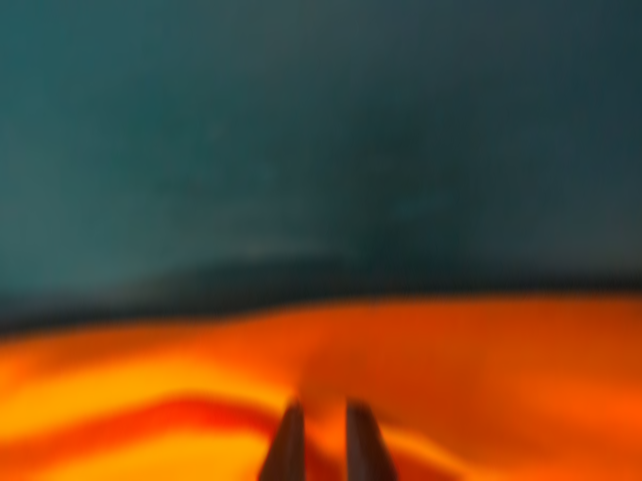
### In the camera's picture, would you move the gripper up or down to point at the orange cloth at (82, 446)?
down

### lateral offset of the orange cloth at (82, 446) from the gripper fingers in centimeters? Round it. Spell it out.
left by seven centimetres

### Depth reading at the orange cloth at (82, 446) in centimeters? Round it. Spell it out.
eleven centimetres

